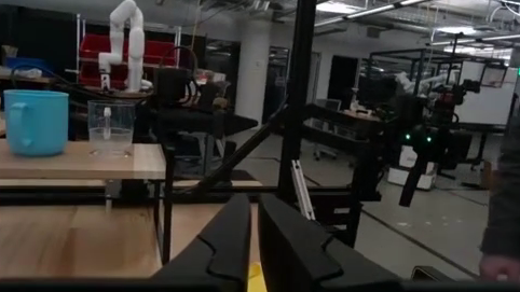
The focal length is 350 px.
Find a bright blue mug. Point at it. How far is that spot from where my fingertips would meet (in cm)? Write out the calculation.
Where the fingertips would meet: at (260, 213), depth ≈ 11.0 cm
Bright blue mug: at (37, 109), depth ≈ 48.5 cm
Forward = object depth - fingertip depth = 48.5 - 11.0 = 37.5 cm
Right of the fingertips ≈ -27.6 cm
Down from the fingertips ≈ -7.8 cm
Total distance = sqrt(forward^2 + right^2 + down^2) = sqrt(37.5^2 + (-27.6)^2 + (-7.8)^2) = 47.2 cm
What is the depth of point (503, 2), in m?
4.323
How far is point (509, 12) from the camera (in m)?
4.409
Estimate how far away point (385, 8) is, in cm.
449.5
